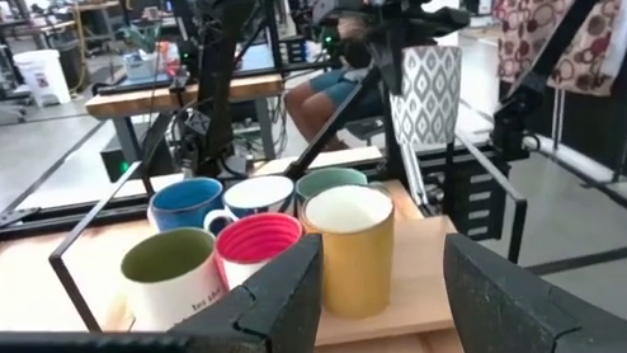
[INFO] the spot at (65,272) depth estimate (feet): 1.2
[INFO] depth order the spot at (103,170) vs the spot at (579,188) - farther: spot at (103,170)
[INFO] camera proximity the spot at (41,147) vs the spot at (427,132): spot at (427,132)
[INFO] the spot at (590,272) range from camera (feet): 5.5
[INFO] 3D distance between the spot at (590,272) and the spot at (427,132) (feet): 5.6
